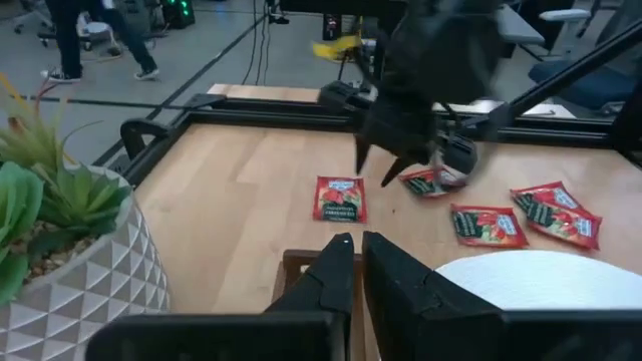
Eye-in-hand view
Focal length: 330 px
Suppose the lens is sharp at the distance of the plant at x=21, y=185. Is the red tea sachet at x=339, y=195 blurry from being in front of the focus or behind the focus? Behind the focus.
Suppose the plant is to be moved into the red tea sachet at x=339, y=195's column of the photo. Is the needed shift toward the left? No.
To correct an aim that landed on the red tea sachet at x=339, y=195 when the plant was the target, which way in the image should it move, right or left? Left.
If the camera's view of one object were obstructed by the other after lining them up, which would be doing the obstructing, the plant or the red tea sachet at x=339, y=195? The plant.
